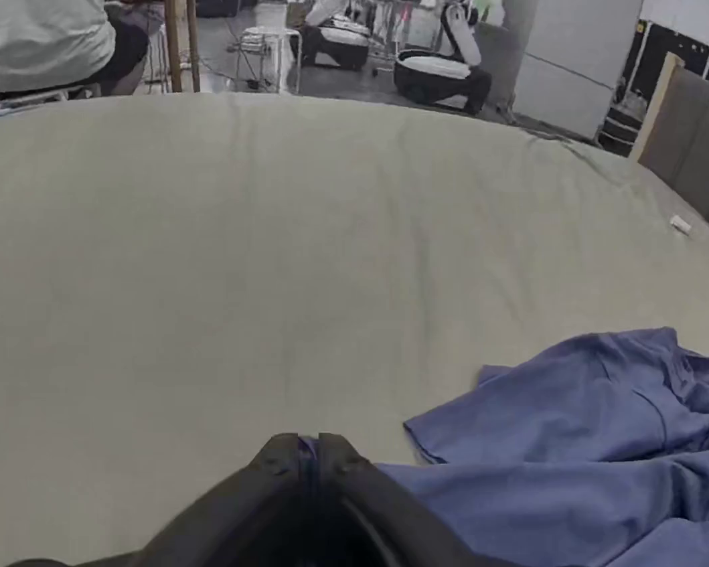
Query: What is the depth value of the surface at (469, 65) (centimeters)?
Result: 247.4 cm.
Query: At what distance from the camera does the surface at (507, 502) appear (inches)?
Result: Its depth is about 6.6 in.
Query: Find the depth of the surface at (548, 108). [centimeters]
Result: I'd say 270.7 cm.
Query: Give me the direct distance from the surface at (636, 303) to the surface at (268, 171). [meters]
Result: About 0.487 m.
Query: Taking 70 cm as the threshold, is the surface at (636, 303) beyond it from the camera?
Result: No.
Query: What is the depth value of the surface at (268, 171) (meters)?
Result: It's roughly 0.450 m from the lens.
